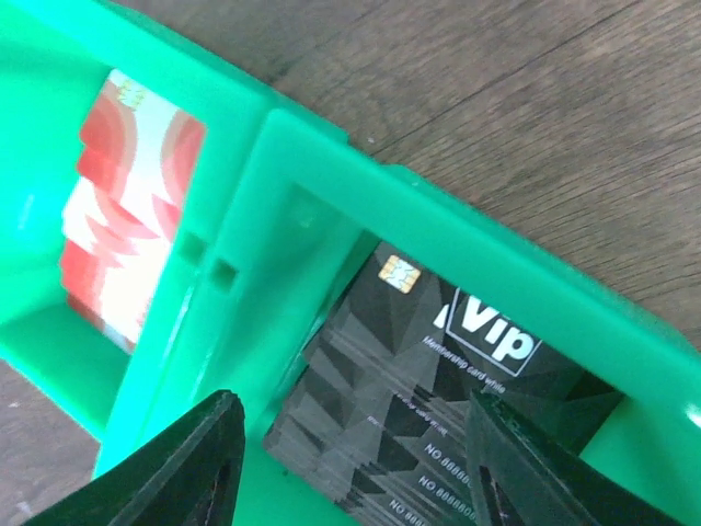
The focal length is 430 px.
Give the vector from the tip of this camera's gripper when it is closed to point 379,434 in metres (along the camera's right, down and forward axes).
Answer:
(0.010, 0.029, 0.062)

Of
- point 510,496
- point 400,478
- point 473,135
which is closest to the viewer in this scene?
point 510,496

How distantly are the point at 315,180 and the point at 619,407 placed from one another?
11.2 centimetres

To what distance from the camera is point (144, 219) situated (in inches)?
6.59

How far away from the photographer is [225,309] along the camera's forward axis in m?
0.092

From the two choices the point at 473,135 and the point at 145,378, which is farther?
the point at 473,135

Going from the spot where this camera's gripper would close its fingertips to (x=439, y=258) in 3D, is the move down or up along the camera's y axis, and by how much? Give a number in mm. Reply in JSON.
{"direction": "up", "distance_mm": 35}

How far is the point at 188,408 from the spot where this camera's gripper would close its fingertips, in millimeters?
43

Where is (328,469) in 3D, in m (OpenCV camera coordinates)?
(-0.008, 0.083, 0.171)

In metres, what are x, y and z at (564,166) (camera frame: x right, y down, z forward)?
(0.067, -0.030, 0.132)

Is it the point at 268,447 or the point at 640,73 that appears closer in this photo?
the point at 640,73

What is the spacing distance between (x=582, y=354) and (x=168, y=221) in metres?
0.146

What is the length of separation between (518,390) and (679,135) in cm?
8.7

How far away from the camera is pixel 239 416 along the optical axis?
9.5 cm

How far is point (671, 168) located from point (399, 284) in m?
0.086

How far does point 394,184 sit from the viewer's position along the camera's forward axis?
0.229 feet

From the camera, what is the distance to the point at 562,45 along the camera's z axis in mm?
125

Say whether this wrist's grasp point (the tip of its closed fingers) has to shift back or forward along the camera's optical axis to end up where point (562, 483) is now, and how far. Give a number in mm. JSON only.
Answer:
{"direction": "back", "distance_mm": 37}

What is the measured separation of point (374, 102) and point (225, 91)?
81 mm

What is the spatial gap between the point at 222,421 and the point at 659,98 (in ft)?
0.464

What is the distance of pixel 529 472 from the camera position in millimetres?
67

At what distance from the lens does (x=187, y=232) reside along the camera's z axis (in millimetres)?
91

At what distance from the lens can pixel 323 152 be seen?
7.2 cm

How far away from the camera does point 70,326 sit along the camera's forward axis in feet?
0.657

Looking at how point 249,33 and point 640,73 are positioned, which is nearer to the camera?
point 640,73

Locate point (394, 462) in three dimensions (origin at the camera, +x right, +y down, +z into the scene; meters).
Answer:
(0.017, 0.075, 0.159)

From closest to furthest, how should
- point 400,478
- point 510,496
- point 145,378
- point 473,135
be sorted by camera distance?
point 510,496
point 145,378
point 473,135
point 400,478
